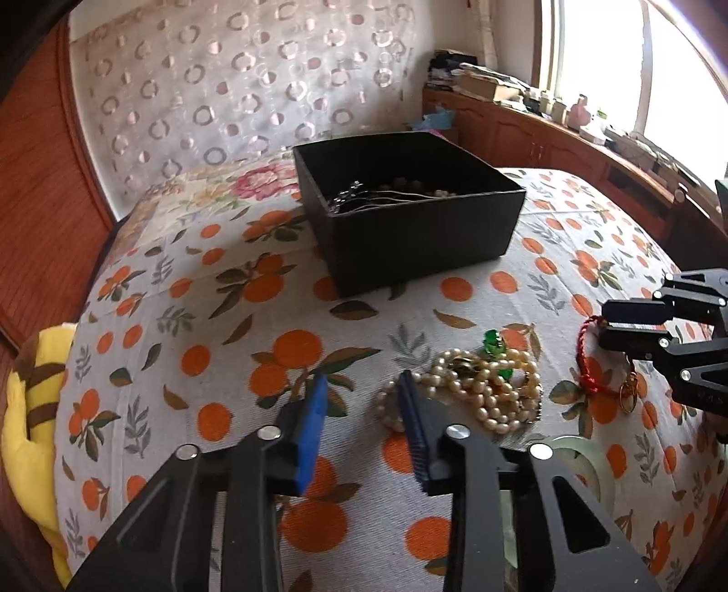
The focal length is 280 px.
The distance of the surface at (489, 419) from the surface at (391, 81) is about 221.7 centimeters.
The estimated depth of the surface at (475, 201) from the camera is 13.7 centimeters.
The surface at (550, 448) sits 6.1 centimeters from the camera.
In this photo, of the surface at (391, 81) and the surface at (476, 394), the one closer to the camera is the surface at (476, 394).
The camera's distance to the surface at (196, 406) comes out to 12.1 centimeters.
From the look of it, the surface at (212, 465) is 6.4 centimeters from the camera.
The range from the camera to the surface at (489, 419) is 11.2 centimeters.
Measured point to point, the surface at (196, 406) and the surface at (212, 465) are 7.2 centimeters apart.
